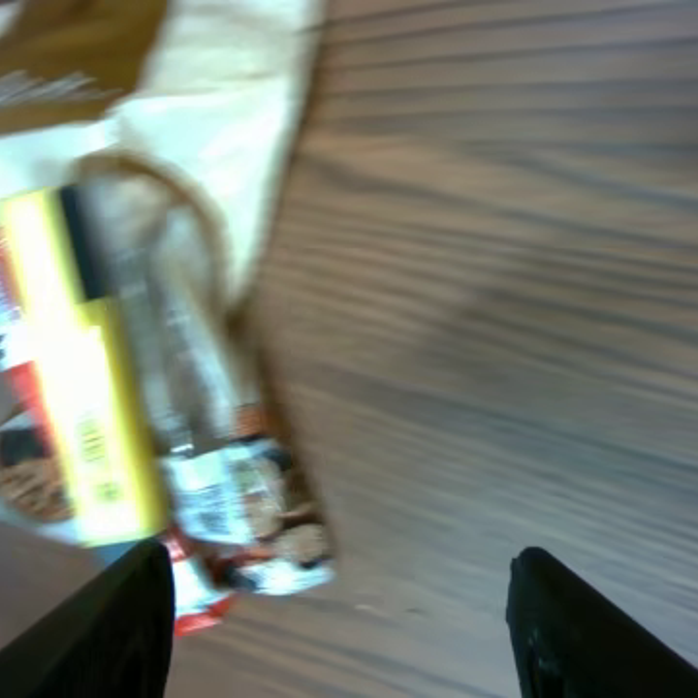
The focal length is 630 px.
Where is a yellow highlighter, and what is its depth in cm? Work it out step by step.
Position in the image: (84, 367)
Edge pixels: (40, 377), (128, 353)
Size in pixels = sqrt((128 - 40)^2 + (377 - 353)^2) = 91 px
Physical size ≈ 2.6 cm
Distance = focal length * physical size / size in pixels = 630 * 2.6 / 91 = 18.0 cm
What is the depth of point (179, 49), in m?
0.174
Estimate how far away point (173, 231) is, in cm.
18.8
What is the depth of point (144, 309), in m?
0.189
